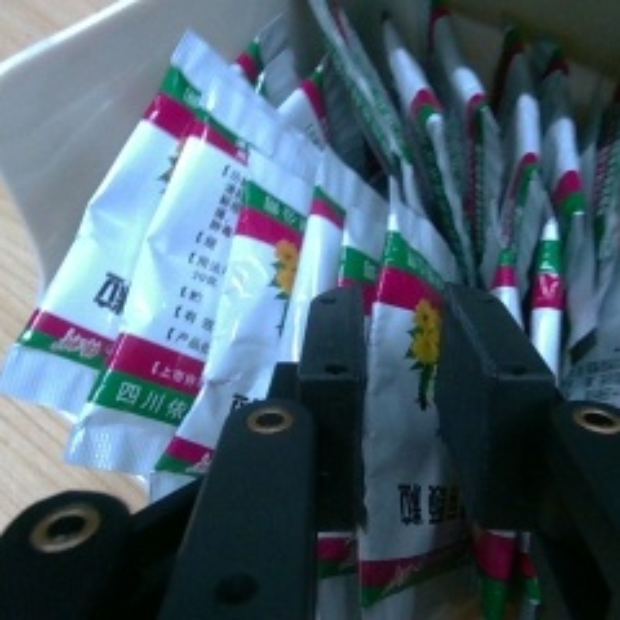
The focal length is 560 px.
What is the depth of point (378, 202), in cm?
13.0
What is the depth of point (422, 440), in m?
0.106
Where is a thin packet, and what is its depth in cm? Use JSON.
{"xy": [58, 355], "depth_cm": 10.6}
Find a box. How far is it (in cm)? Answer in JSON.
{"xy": [65, 94], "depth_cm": 10.3}
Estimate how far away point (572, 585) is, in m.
0.064
